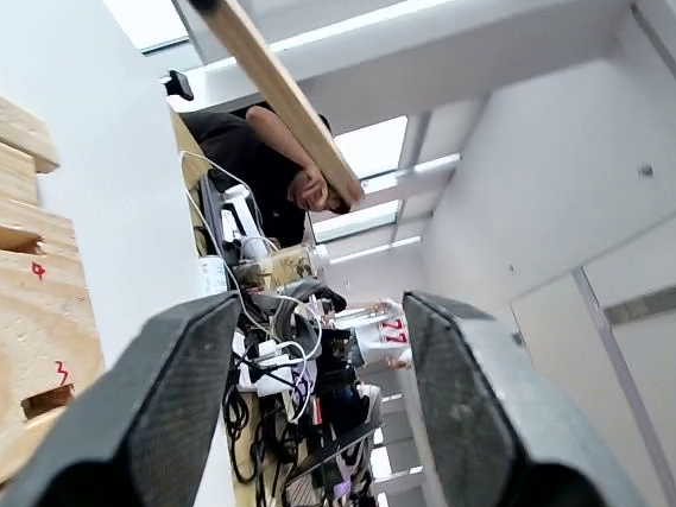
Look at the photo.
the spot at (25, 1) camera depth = 318 mm
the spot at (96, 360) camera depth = 224 mm
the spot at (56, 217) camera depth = 230 mm
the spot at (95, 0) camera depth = 484 mm
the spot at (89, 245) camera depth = 297 mm
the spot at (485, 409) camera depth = 57 mm
